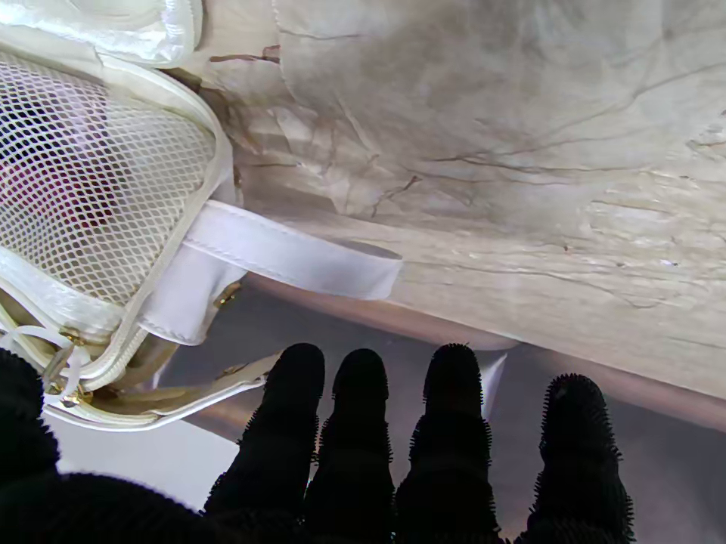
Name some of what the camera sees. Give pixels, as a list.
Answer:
- zip [65, 355]

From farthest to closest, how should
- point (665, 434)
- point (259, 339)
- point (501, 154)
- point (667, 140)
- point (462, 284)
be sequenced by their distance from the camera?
point (259, 339) > point (665, 434) > point (462, 284) > point (501, 154) > point (667, 140)

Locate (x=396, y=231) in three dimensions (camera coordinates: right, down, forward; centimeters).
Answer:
(2.1, -2.5, 26.3)

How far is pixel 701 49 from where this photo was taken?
93 millimetres

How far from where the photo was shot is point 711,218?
0.480ft

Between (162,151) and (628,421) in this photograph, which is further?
(628,421)

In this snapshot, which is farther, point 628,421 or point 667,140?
point 628,421

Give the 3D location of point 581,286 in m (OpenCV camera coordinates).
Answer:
(0.128, 0.009, 0.247)

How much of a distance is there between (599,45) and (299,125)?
113 millimetres

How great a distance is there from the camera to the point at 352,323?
508mm

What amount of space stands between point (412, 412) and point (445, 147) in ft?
1.16

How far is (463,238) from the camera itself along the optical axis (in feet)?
0.77

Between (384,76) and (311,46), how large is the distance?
0.02 meters

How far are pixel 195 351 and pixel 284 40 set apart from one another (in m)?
0.49

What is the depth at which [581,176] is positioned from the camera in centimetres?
14.5

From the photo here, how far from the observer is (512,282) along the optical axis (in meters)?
0.28

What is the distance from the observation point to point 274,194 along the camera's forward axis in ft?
0.89

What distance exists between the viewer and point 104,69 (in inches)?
6.36
